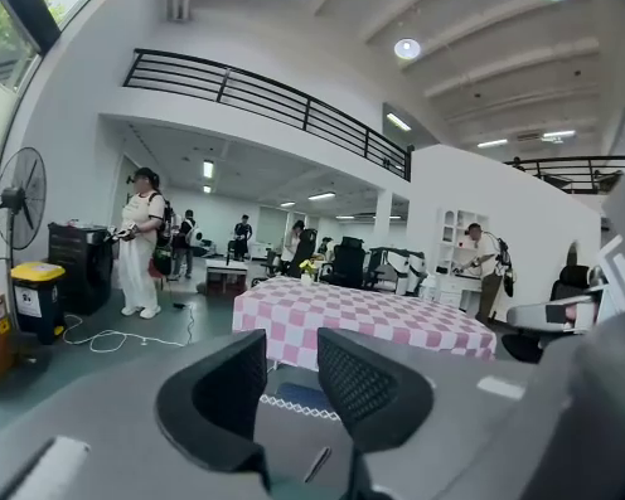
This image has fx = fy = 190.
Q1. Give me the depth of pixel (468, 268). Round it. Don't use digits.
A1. Nine feet

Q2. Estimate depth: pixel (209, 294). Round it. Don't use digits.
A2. Nine feet

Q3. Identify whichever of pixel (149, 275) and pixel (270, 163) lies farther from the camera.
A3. Pixel (270, 163)

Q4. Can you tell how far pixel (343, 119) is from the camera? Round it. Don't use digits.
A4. Eleven feet

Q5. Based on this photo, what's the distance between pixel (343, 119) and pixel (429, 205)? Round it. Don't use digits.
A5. Eight feet

